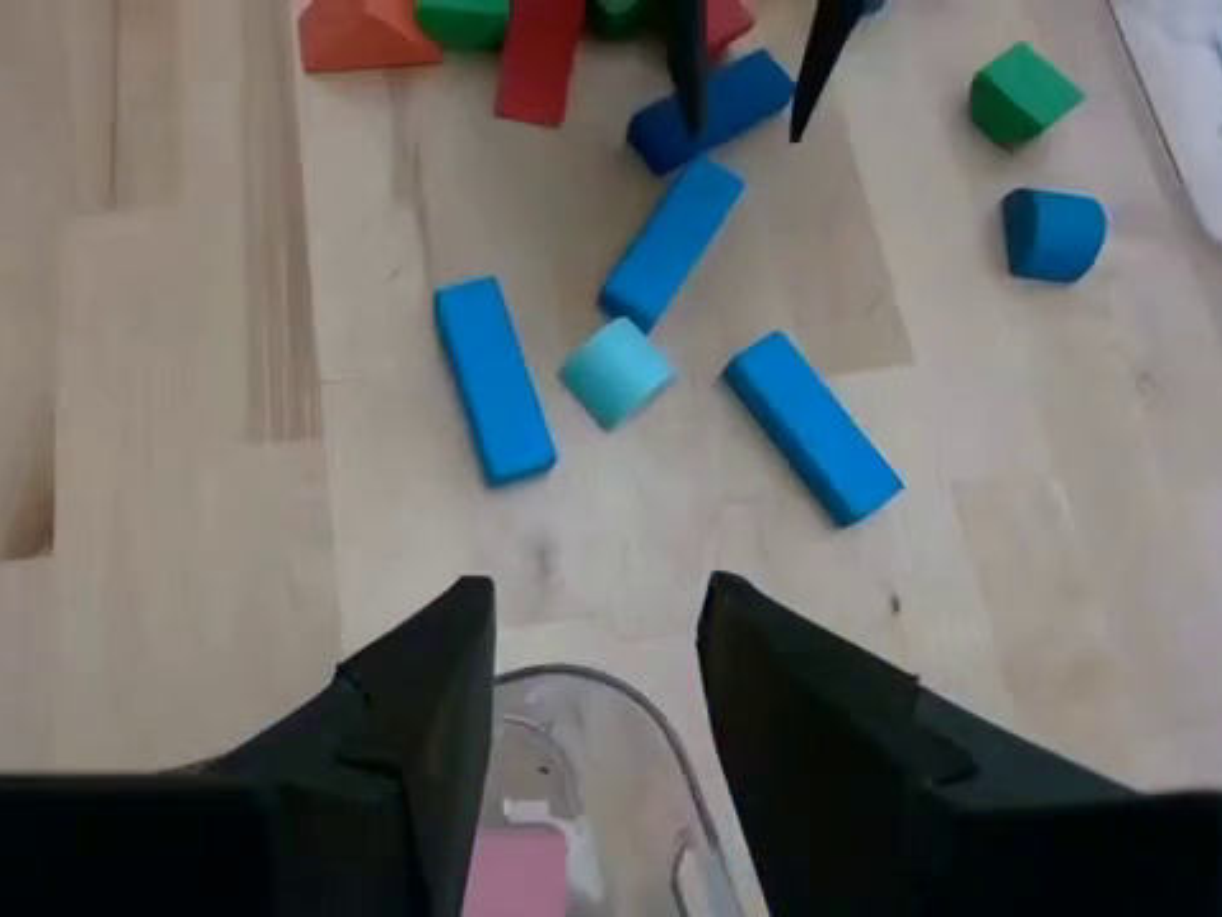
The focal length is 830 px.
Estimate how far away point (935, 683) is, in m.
0.297
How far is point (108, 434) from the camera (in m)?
0.295
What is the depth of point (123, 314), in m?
0.308
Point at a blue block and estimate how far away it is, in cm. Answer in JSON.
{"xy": [775, 383], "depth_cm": 30.9}
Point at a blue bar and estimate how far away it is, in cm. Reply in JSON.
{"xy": [663, 255], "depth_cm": 32.1}
